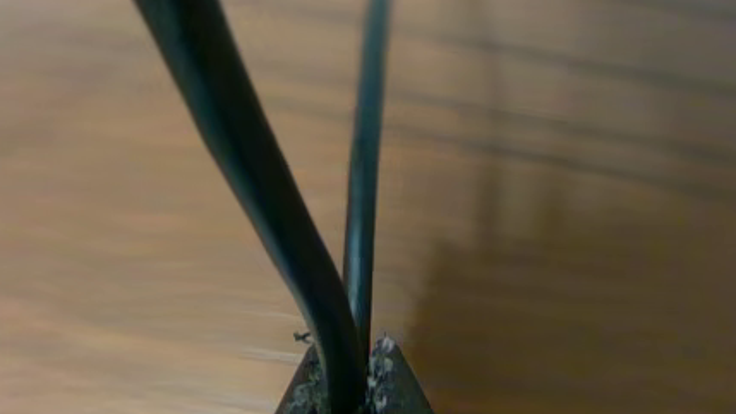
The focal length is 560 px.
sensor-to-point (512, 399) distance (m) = 0.130
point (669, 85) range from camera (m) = 0.147
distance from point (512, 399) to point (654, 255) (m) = 0.048
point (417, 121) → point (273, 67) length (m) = 0.046
